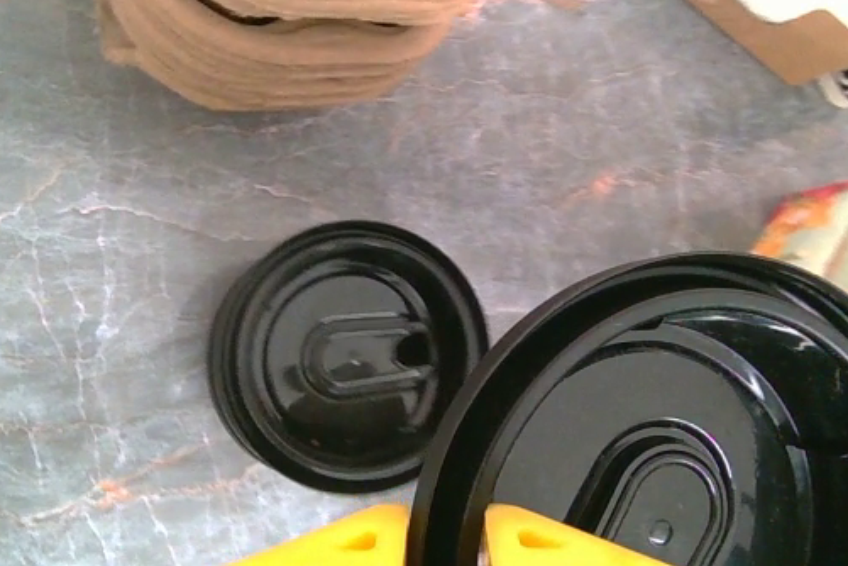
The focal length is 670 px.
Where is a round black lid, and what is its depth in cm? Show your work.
Position in the image: (349, 338)
Endpoints: (276, 466), (406, 232)
Span in pixels = sqrt((406 - 276)^2 + (466 - 232)^2) = 268 px
Actual span: about 8.6 cm
Depth = focal length * actual span / span in pixels = 670 * 8.6 / 268 = 21.5 cm
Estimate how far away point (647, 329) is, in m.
0.110
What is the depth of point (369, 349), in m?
0.233
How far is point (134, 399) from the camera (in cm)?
23.8
